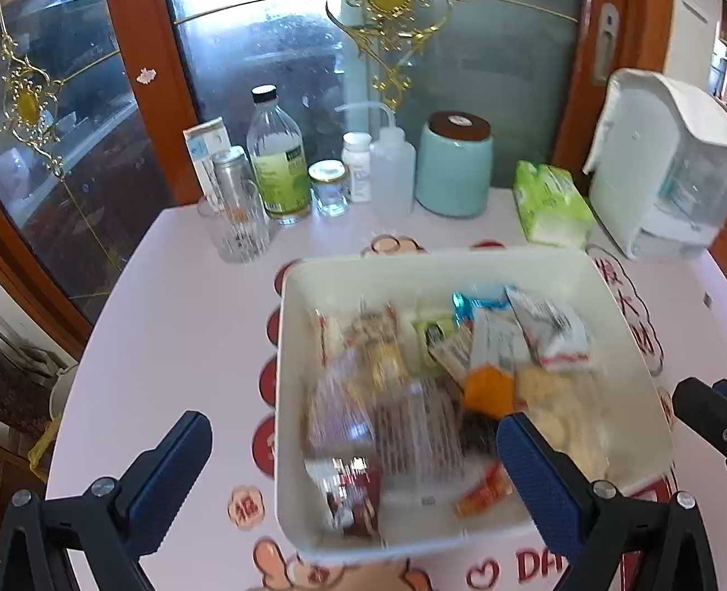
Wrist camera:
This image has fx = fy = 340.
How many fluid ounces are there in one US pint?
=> 16 fluid ounces
Report the depth value at the green tissue pack seen at (549, 203).
=> 408mm
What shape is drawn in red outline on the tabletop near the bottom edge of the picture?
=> A heart
Estimate the distance from the camera to the point at (539, 295).
=> 365mm
Range to the point seen at (546, 325)?
=> 288mm
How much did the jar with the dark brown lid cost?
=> I can't tell its price from a photo.
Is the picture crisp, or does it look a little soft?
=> It looks a little soft, with fine details like small print blurred.
what depth is the teal canister seen at (455, 164) at
=> 417mm
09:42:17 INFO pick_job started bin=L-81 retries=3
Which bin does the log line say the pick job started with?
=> L-81
